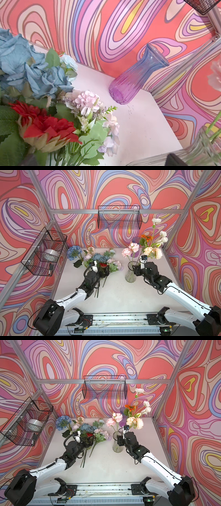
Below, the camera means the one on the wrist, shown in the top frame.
Question: What is the lateral distance, with direction, from the gripper tips to the red gerbera at (45,128)? (Unit: cm) Write numbers in words.
Answer: Six centimetres to the left

Question: If I wanted my jaws lined up with the purple-blue vase at (136,80), how far would I slide sideways? (Unit: cm) Write numbers in words.
Answer: Thirteen centimetres to the right

Question: What forward distance along the gripper's axis separates the fingertips from the red gerbera at (45,128)? (Unit: cm) Write numbers in words.
Answer: Five centimetres

Question: The purple-blue vase at (136,80) is how far from the camera? (Unit: cm) Write numbers in words.
Answer: Forty-seven centimetres

